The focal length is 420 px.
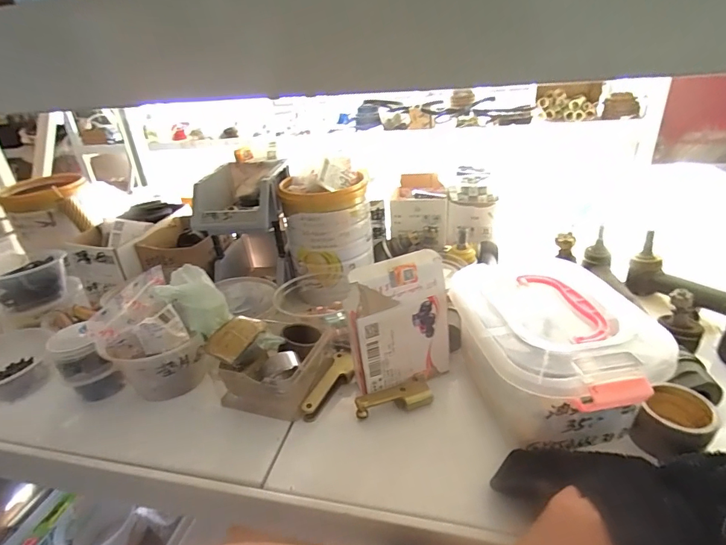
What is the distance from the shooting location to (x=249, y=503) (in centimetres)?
36.1

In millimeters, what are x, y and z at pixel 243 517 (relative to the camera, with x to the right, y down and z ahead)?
(-102, 210, 360)

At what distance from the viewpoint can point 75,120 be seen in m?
2.123

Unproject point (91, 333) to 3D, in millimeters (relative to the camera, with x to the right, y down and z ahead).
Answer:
(-273, 62, 424)

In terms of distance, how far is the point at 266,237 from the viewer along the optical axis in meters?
0.740

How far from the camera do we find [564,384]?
1.032 ft

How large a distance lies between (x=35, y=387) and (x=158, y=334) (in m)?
0.174

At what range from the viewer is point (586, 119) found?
164.0cm

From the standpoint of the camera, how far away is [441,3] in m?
0.230

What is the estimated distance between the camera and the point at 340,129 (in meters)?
2.034

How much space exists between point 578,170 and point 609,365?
1.670m

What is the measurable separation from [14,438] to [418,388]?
0.419 metres

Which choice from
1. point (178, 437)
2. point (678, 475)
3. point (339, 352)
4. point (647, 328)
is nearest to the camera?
point (678, 475)

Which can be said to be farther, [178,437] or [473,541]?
[178,437]

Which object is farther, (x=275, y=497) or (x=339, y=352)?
(x=339, y=352)

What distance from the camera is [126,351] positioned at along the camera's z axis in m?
0.470

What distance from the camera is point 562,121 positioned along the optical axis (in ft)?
5.486

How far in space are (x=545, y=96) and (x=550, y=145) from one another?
19.7 centimetres

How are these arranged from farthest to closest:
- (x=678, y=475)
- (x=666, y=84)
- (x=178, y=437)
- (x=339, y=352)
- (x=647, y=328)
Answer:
(x=666, y=84) → (x=339, y=352) → (x=178, y=437) → (x=647, y=328) → (x=678, y=475)

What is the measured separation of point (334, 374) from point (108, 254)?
1.225 ft

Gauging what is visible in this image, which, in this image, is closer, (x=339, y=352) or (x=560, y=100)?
(x=339, y=352)

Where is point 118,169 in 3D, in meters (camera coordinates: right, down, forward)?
(-1.278, -0.537, 2.201)

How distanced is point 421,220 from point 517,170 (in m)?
1.343
